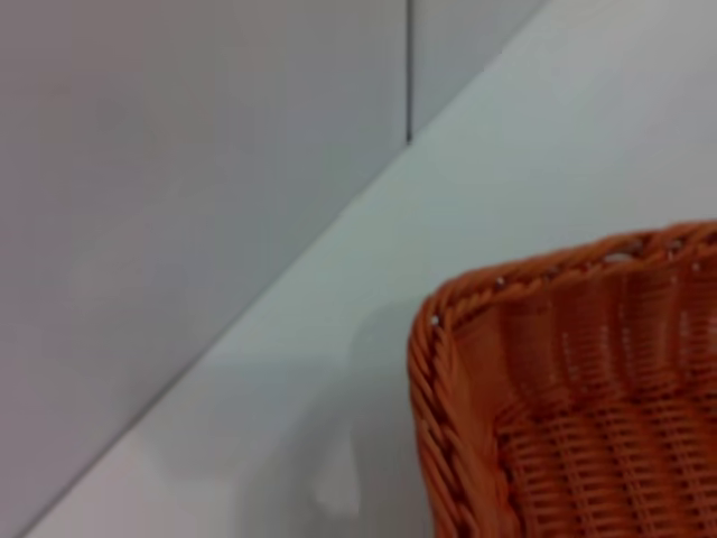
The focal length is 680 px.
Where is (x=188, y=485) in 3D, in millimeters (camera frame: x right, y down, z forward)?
(-74, 98, 314)

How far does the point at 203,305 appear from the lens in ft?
1.03

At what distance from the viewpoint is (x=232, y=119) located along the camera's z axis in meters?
0.26

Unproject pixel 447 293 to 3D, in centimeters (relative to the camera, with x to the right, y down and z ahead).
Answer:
(3.6, 0.8, 25.6)

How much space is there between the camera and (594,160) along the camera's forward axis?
375mm

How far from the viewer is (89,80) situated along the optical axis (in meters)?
0.20

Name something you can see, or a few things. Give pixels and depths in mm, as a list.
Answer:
- basket [560,404]: 305 mm

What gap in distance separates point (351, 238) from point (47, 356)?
167mm

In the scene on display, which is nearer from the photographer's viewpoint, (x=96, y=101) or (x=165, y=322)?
(x=96, y=101)

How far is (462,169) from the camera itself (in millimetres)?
381

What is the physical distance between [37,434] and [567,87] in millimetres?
329

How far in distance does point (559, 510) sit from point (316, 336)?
0.14 m

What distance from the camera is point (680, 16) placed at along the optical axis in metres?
0.42

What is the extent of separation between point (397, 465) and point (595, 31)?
0.29 m

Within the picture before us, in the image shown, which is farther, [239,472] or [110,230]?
[239,472]

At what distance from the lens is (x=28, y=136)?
19.2 centimetres

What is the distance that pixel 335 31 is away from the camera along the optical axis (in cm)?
27.9
